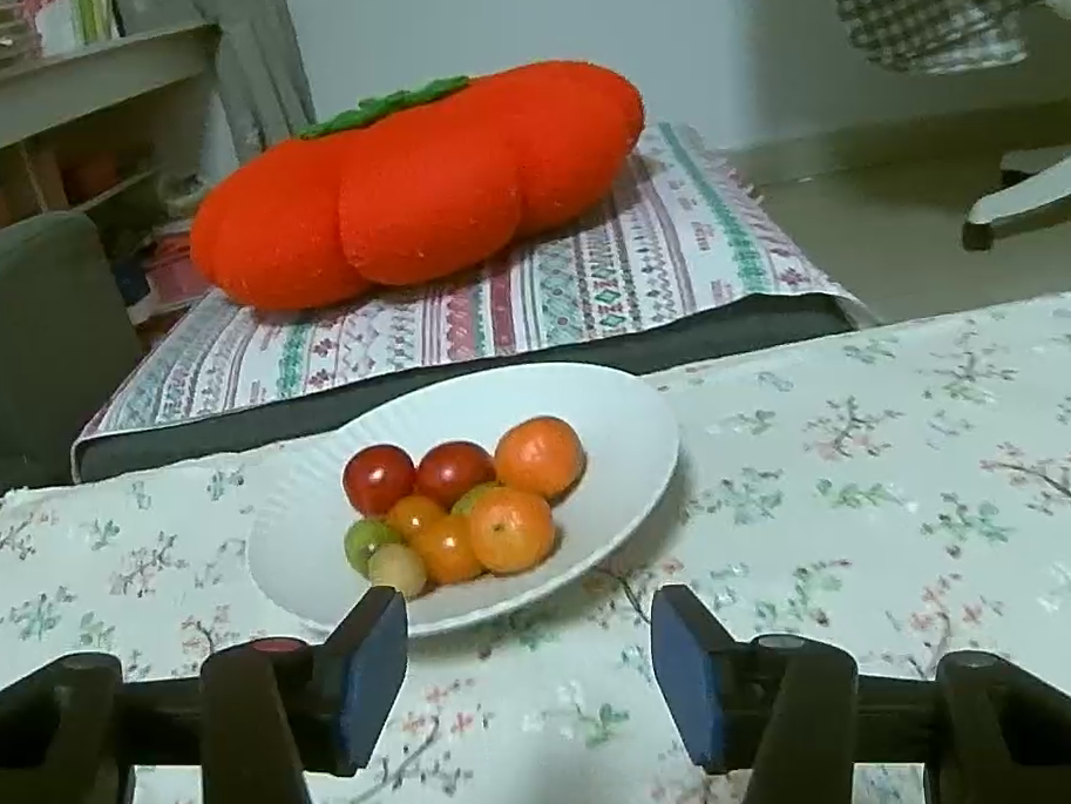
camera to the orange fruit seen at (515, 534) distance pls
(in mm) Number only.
349
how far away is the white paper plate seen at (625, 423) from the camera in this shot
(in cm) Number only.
42.0
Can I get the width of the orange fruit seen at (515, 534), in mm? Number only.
35
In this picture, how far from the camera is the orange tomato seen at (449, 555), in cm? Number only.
37.1
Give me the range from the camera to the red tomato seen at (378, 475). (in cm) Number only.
41.4
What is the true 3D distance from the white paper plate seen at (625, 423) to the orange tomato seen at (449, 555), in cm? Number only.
11.0
